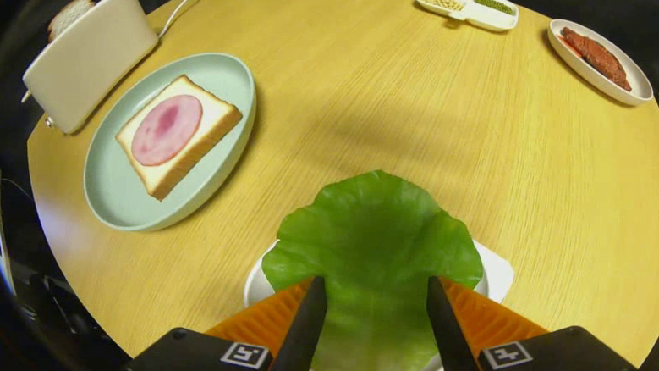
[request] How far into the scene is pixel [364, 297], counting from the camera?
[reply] 14.3 centimetres.
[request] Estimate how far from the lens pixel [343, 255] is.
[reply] 15.4 centimetres.
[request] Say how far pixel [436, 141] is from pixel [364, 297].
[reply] 15.1 centimetres.
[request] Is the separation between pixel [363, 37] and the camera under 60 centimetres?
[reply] Yep.
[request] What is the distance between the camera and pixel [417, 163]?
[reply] 20.8 centimetres.
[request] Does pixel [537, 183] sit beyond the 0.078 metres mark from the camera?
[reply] Yep.
